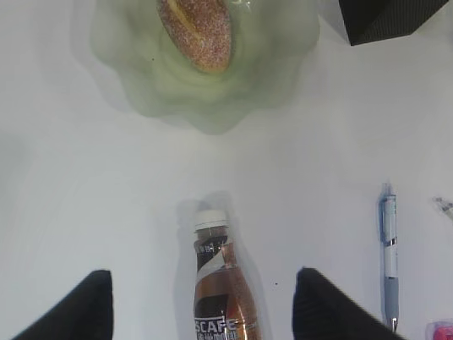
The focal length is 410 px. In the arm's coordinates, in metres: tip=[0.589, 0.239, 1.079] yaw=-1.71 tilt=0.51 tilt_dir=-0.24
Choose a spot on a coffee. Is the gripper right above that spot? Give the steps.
Coffee: at (228, 317)
Going straight down, the gripper lands at: (182, 263)
Offset right in the image ≈ 0.039 m
Offset up in the image ≈ -0.044 m
Image right, in the arm's axes = (cos(yaw), sin(yaw)) = (cos(-1.71), sin(-1.71)) = (-0.139, -0.990)
Image up, in the arm's axes = (-sin(yaw), cos(yaw)) = (0.990, -0.139)
Move = offset right × image right + offset up × image up = 0.039 × (-0.139, -0.990) + (-0.044) × (0.990, -0.139) = (-0.049, -0.032) m
Target = tip + move = (0.589, 0.239) + (-0.049, -0.032) = (0.540, 0.207) m
Length of the move = √((-0.049)² + (-0.032)²) = 0.059 m
Lined up (within 0.02 m)? 0.059 ≥ 0.02, so no
